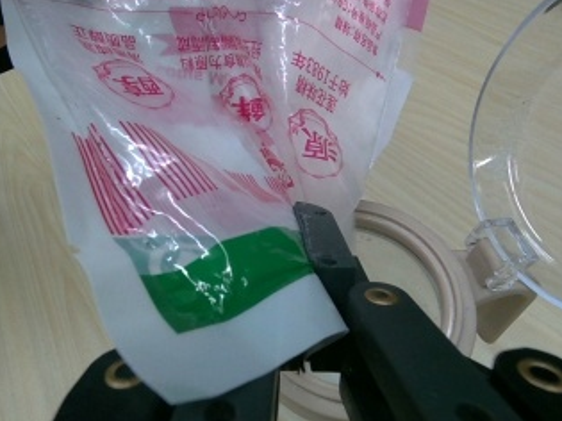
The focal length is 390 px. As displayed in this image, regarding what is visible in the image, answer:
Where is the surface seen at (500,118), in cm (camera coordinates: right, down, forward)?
(6.8, -2.9, 12.4)

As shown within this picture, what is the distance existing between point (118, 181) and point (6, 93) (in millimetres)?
422

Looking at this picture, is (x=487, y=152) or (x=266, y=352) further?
(x=487, y=152)

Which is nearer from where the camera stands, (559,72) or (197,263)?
(197,263)

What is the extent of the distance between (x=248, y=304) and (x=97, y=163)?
0.042 metres

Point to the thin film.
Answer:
(211, 218)

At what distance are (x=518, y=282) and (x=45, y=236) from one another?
0.940ft

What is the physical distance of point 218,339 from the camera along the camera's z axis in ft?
0.208

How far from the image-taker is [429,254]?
0.456 feet

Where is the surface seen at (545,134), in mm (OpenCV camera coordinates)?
(194, -56, 296)

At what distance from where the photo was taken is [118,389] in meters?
0.052

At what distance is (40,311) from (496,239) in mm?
252

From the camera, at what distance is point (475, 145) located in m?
0.128

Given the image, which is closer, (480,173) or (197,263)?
(197,263)

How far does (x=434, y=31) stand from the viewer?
392mm

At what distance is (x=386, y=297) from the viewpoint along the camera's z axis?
74 millimetres

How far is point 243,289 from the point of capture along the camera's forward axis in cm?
7.1

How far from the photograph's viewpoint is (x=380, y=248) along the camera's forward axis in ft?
0.490
